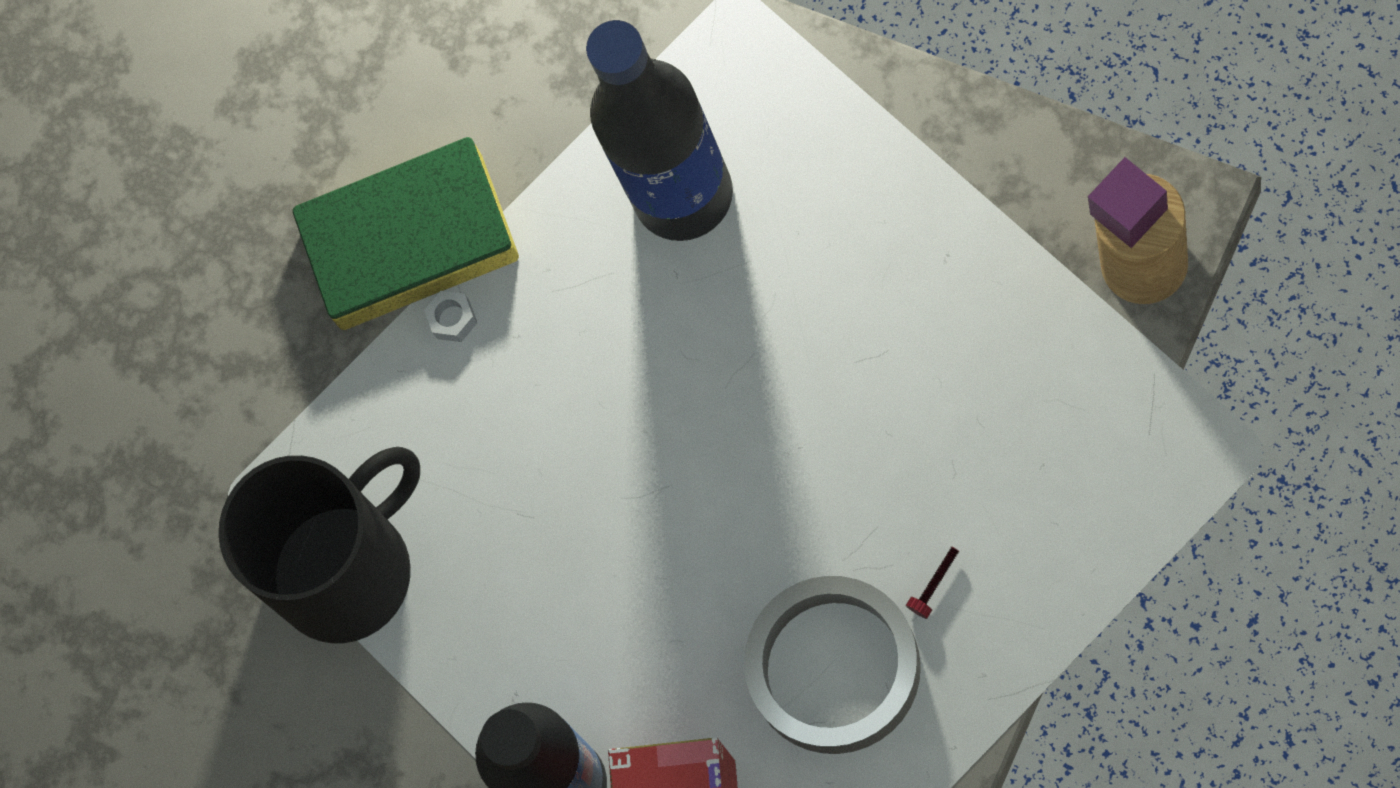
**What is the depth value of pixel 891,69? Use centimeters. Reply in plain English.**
From the lens, pixel 891,69 is about 206 centimeters away.

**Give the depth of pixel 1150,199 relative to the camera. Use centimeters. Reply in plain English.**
The distance from the camera to pixel 1150,199 comes out to 190 centimeters.

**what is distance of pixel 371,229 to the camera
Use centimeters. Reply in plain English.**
Relative to the camera, pixel 371,229 sits at a depth of 205 centimeters.

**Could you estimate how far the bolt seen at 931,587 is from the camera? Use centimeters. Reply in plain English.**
The bolt seen at 931,587 has a depth from the camera of 196 centimeters.

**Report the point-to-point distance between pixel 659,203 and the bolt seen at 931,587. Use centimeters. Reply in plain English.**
A string stretched from pixel 659,203 to the bolt seen at 931,587 would measure 27 centimeters.

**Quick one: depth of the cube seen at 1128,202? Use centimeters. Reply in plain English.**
In camera coordinates, the cube seen at 1128,202 has a depth of 190 centimeters.

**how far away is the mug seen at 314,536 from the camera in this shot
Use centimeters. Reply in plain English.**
The z-distance from the camera to the mug seen at 314,536 is 203 centimeters.

